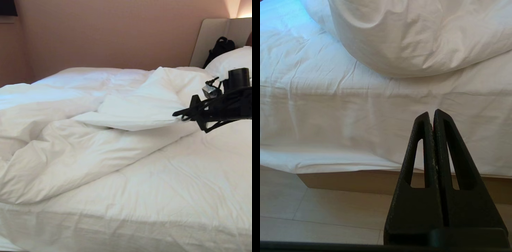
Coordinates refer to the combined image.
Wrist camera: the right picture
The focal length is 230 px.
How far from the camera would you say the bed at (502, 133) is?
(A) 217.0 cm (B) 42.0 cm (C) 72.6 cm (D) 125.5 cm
(B)
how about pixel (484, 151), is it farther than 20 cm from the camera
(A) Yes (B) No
(A)
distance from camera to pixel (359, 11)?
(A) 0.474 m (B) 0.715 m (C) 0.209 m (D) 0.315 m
(D)
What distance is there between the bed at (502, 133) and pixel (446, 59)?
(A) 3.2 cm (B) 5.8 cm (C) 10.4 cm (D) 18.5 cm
(D)
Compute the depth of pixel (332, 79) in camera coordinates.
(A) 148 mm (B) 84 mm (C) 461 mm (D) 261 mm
(C)
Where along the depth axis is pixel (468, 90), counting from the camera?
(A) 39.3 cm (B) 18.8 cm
(A)
